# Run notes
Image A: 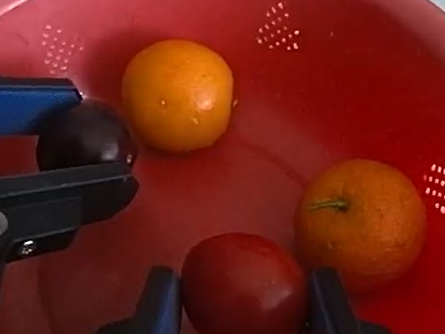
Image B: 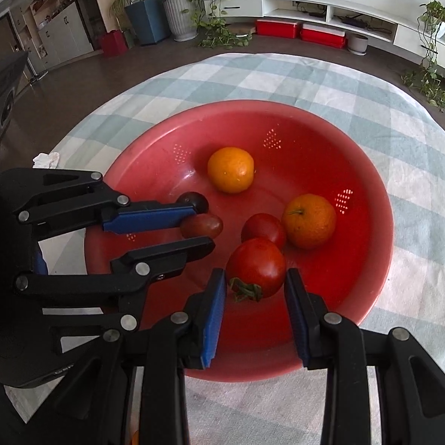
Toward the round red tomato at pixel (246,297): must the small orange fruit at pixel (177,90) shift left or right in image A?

right

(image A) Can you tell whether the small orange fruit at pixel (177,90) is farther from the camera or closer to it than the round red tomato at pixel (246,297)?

farther

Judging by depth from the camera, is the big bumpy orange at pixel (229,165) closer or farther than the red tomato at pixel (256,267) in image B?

farther

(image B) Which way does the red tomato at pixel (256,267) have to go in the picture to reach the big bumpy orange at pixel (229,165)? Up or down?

up

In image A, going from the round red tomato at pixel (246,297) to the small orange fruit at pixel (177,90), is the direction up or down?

up

